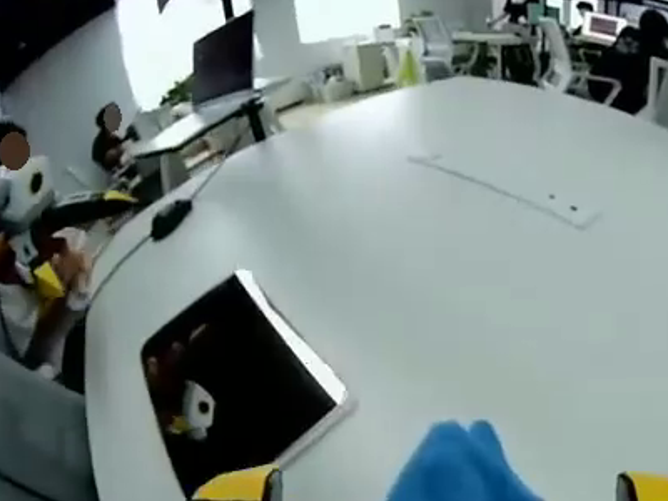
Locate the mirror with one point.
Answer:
[234,379]

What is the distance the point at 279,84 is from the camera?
7.461 ft

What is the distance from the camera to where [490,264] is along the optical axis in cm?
31.0

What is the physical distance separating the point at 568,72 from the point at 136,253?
2.181 metres

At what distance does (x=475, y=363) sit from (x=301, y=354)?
140mm

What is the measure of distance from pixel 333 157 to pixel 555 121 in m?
0.457

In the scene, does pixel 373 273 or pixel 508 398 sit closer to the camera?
pixel 508 398

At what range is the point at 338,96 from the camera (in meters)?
4.825

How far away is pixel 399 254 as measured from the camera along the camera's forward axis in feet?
1.163

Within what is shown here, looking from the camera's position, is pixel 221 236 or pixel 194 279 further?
pixel 221 236

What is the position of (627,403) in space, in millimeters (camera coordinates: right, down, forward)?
(198, 101, 163)

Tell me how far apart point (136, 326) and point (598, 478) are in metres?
0.503

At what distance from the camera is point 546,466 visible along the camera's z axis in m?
0.155

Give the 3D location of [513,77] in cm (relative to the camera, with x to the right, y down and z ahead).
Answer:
(200.7, -227.6, 362.2)

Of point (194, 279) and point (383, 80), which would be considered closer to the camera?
point (194, 279)

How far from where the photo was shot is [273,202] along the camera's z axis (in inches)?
21.21

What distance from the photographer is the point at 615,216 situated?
321 mm

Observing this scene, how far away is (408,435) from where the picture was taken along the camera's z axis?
0.205 meters
